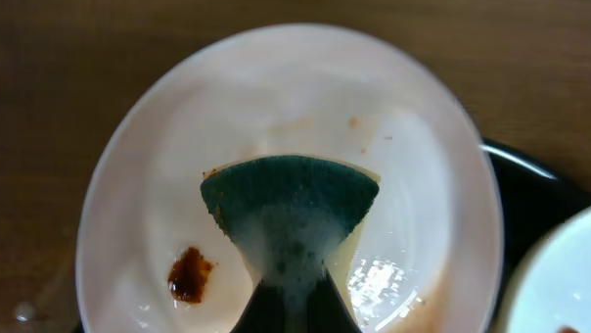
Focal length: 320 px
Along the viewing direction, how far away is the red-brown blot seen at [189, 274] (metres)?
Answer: about 0.151 metres
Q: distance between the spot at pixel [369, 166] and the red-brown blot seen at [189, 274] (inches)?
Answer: about 4.0 inches
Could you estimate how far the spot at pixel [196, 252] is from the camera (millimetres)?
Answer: about 153 millimetres
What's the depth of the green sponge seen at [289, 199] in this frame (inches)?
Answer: about 3.2 inches
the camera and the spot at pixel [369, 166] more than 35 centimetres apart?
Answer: no
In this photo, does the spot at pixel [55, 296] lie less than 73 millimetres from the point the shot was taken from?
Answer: no
